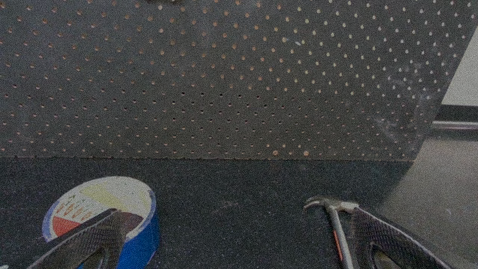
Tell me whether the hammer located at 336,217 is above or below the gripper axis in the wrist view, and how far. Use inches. down 5.7 inches
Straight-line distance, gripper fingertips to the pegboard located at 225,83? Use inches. roughly 9.8 inches
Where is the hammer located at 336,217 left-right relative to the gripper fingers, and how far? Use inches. right 4.4 inches
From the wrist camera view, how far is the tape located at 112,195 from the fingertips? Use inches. roughly 8.2 inches
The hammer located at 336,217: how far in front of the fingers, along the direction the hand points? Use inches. roughly 5.3 inches
